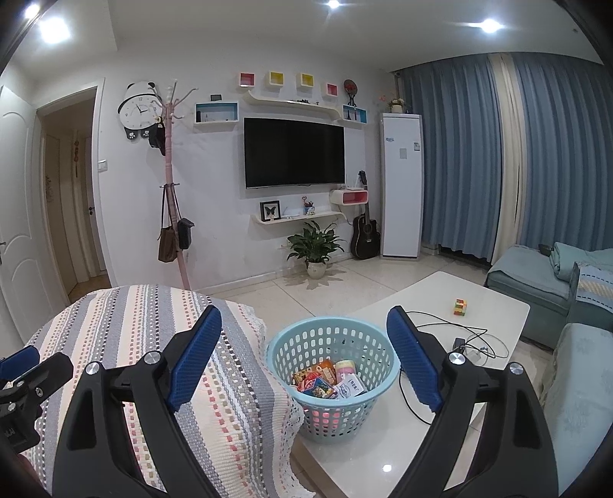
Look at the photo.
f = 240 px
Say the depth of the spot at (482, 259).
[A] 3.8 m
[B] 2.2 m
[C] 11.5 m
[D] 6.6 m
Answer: B
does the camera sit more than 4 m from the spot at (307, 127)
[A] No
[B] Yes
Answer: A
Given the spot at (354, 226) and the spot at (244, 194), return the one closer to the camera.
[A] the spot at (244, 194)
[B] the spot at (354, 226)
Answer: A
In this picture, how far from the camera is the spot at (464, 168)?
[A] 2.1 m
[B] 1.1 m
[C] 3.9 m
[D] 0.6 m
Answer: A
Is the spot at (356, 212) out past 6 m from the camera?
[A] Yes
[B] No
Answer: B
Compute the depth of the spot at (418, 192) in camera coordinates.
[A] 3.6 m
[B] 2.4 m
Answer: B
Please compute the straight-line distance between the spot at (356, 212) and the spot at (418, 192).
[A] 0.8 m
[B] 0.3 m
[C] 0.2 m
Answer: A
